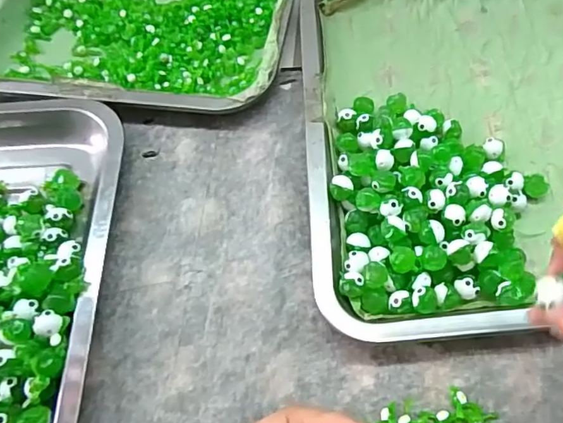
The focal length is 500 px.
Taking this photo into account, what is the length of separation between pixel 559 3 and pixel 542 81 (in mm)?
85

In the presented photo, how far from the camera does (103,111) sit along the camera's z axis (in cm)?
37.5

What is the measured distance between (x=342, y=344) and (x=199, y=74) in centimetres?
23.1

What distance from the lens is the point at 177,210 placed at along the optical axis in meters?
0.353

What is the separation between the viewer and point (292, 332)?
0.999ft

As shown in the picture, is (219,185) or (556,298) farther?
(219,185)

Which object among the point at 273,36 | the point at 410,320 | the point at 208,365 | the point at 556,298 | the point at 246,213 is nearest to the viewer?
the point at 556,298

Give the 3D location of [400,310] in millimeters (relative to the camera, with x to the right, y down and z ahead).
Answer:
(70, 57, 284)

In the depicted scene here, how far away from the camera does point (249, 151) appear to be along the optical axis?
0.369m

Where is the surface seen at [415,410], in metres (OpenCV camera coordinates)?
(0.075, 0.112, 0.273)

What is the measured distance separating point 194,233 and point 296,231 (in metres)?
0.068

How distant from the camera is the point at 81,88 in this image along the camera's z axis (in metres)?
0.391

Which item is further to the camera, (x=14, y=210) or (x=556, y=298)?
(x=14, y=210)

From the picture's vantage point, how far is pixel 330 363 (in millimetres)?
293

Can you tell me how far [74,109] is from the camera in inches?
14.91

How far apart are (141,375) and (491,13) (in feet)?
1.238

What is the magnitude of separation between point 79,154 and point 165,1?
15.8 centimetres

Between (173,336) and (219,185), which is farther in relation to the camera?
(219,185)

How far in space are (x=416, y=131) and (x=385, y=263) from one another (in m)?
0.101

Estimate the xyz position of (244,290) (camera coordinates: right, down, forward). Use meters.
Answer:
(-0.022, 0.049, 0.321)

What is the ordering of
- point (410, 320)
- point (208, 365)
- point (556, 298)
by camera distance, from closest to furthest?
point (556, 298) < point (410, 320) < point (208, 365)

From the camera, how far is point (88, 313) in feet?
1.003

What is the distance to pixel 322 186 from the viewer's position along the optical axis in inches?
12.78
